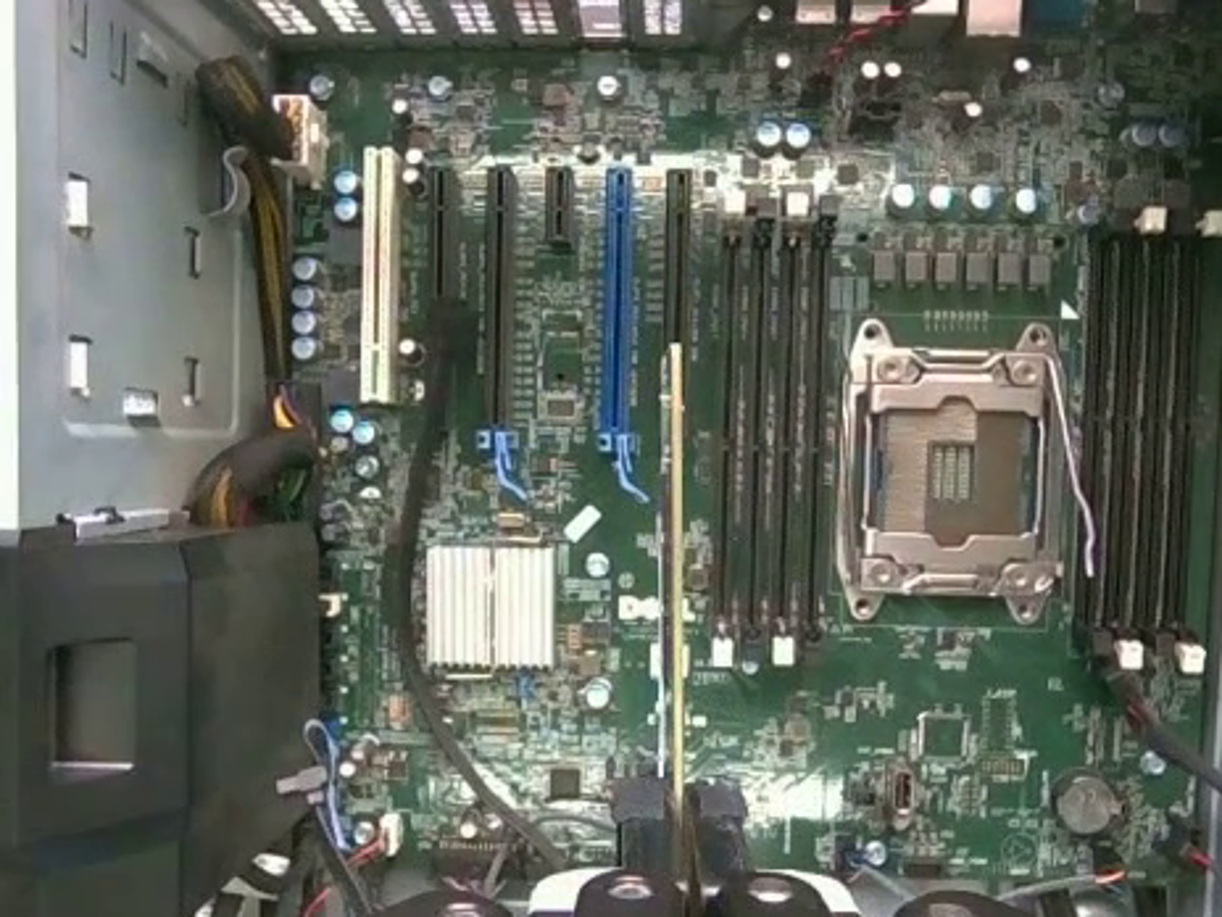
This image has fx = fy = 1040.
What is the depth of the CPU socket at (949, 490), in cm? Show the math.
Real size ≈ 8.4 cm
Opposite edges: (947, 596), (954, 348)
Apparent size = √((954 − 947)² + (596 − 348)²) = 248 px
Depth = focal length × real size ÷ apparent size = 1040 × 8.4 ÷ 248 = 35.2 cm
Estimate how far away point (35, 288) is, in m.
0.230
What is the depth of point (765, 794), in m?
0.366
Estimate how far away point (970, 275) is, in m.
0.347
